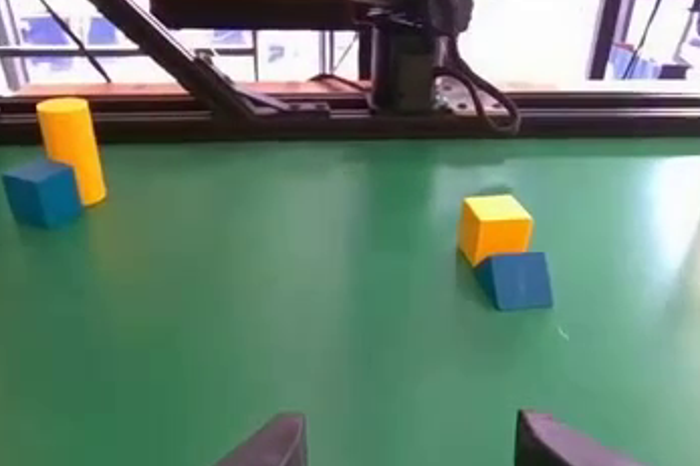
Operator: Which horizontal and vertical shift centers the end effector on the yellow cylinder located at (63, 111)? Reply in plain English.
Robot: Aligning the claw with the yellow cylinder located at (63, 111) in the gripper's own frame takes 7.1 inches left and 1.6 inches up.
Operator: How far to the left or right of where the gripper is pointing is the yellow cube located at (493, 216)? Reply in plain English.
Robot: In the left-right direction, the yellow cube located at (493, 216) is displaced from the claw by 2.4 inches right.
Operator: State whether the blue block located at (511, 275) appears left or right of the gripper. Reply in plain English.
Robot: Relative to my fingers, the blue block located at (511, 275) is on my right.
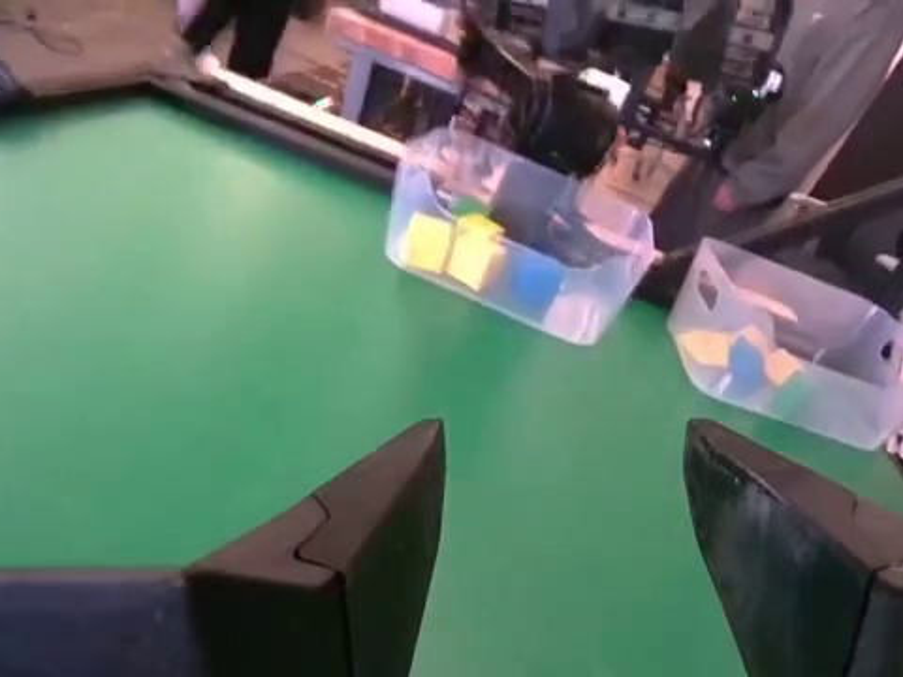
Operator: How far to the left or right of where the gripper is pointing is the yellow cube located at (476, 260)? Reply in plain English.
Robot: In the left-right direction, the yellow cube located at (476, 260) is displaced from the claw by 1.5 inches left.
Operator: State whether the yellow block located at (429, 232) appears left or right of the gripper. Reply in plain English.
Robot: Relative to my fingers, the yellow block located at (429, 232) is on my left.
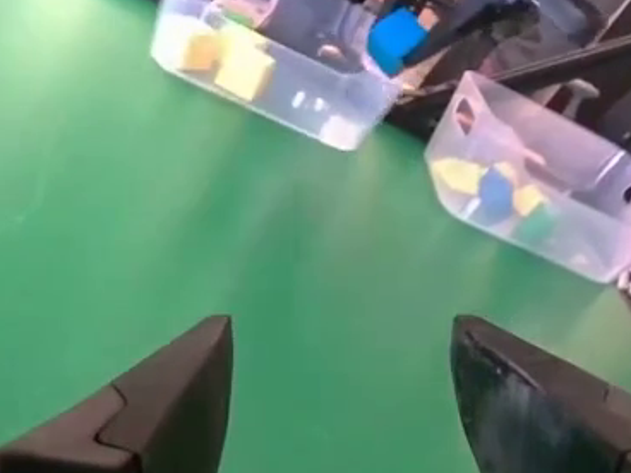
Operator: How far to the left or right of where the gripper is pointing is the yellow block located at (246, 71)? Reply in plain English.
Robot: In the left-right direction, the yellow block located at (246, 71) is displaced from the claw by 1.9 inches left.
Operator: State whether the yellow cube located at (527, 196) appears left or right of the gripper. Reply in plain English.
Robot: Relative to my fingers, the yellow cube located at (527, 196) is on my right.
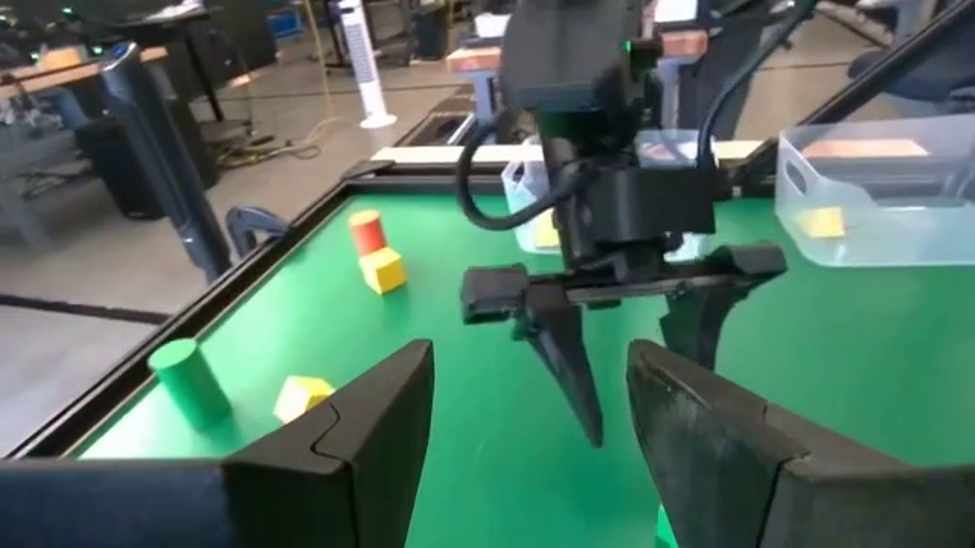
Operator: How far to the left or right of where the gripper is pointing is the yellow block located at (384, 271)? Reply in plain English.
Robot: In the left-right direction, the yellow block located at (384, 271) is displaced from the claw by 4.4 inches left.
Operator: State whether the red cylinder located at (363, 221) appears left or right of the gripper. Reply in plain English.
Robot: Relative to my fingers, the red cylinder located at (363, 221) is on my left.
